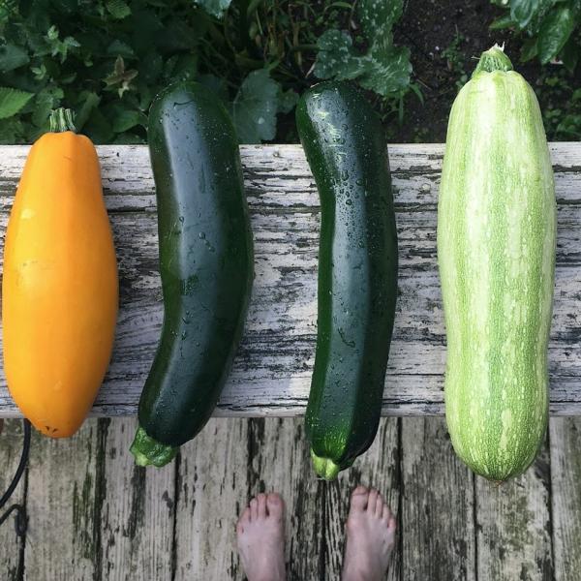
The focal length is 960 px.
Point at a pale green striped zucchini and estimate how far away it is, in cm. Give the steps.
Position in the image: (496, 270)
Edge pixels: (496, 46), (496, 479)
Span in pixels = 479 − 46 = 433 px
Actual span ≈ 25.6 cm
Depth = focal length × actual span ÷ span in pixels = 960 × 25.6 ÷ 433 = 56.8 cm
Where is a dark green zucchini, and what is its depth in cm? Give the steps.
Position in the image: (349, 271)
Edge pixels: (349, 85), (349, 463)
Span in pixels = 463 − 85 = 378 px
Actual span ≈ 22.9 cm
Depth = focal length × actual span ÷ span in pixels = 960 × 22.9 ÷ 378 = 58.2 cm
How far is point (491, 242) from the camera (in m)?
0.566
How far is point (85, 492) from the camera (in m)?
0.773
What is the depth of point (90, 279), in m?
0.569
